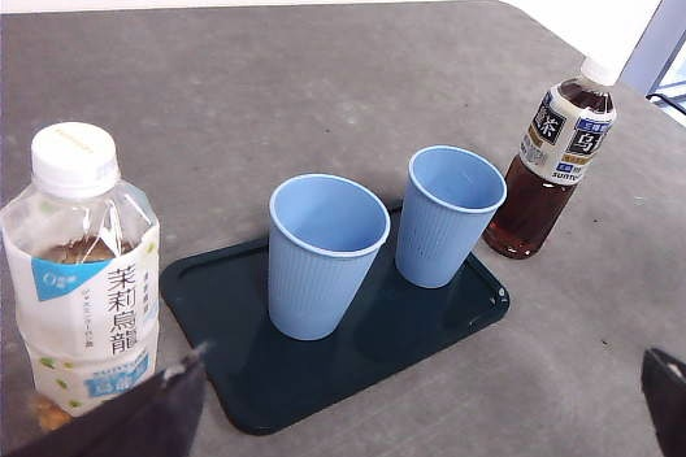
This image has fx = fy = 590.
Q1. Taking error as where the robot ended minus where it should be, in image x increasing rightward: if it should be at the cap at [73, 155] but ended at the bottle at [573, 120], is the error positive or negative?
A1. Positive.

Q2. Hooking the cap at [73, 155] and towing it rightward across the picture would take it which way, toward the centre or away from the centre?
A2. Toward the centre.

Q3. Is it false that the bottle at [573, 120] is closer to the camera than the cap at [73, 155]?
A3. Yes.

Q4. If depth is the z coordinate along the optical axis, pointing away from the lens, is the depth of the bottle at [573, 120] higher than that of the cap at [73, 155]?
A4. Yes.

